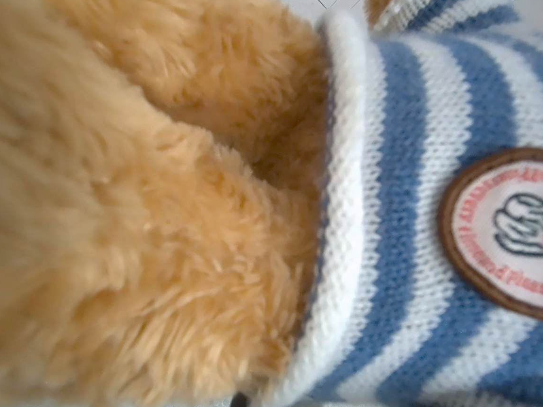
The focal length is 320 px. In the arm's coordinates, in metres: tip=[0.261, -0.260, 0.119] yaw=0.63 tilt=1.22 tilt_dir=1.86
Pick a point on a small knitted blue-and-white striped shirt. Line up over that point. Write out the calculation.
Small knitted blue-and-white striped shirt: at (459, 355)
Spot straight below the gripper: (250, 402)
Error right in the image ≈ 0.003 m
Error up in the image ≈ 0.002 m
Image right, in the arm's axes = (cos(yaw), sin(yaw)) = (cos(0.63), sin(0.63)) = (0.808, 0.589)
Image up, in the arm's axes = (-sin(yaw), cos(yaw)) = (-0.589, 0.808)
Move = error right * image right + error up * image up = 0.003 * (0.808, 0.589) + 0.002 * (-0.589, 0.808) = (0.001, 0.003) m
Target = tip + move = (0.261, -0.260) + (0.001, 0.003) = (0.262, -0.257) m
Distance to move = sqrt(0.001^2 + 0.003^2) = 0.003 m
Lined up before moving (within 0.02 m)? 0.003 < 0.02, so yes
